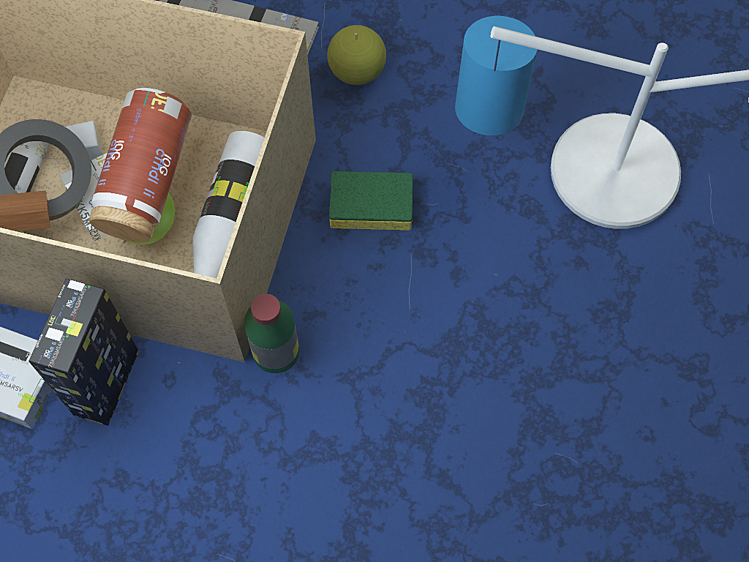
The box at (85, 352) appears at a camera distance of 1.12 meters.
Ranking the bottle at (271, 334) and the surface at (633, 56) by depth, the farther comes out as the surface at (633, 56).
As the crow flies, the surface at (633, 56) to the jar at (140, 165) is 0.65 meters.
The estimated distance from the surface at (534, 9) to the box at (85, 352) is 0.74 meters.
